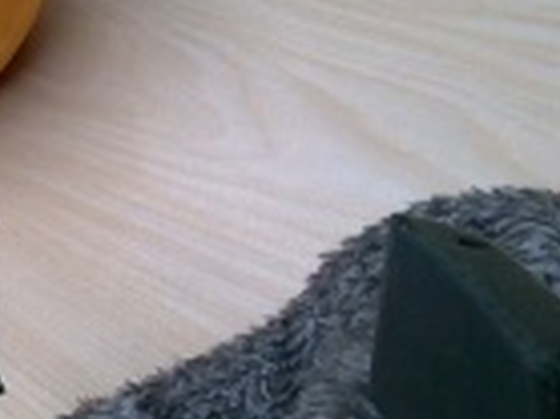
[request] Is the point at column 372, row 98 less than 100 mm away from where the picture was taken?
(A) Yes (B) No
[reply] B
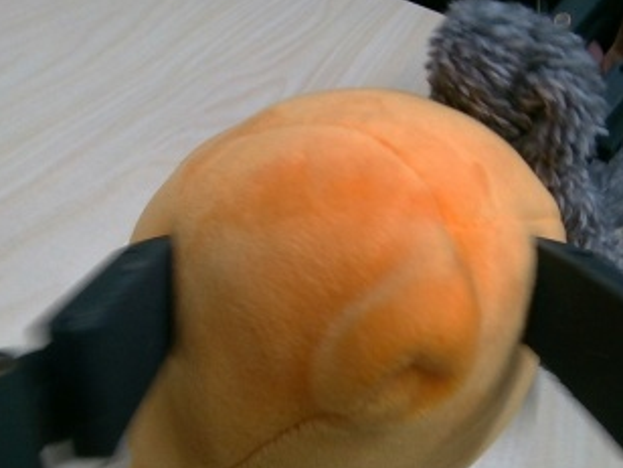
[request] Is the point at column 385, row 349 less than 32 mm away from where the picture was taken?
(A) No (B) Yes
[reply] A
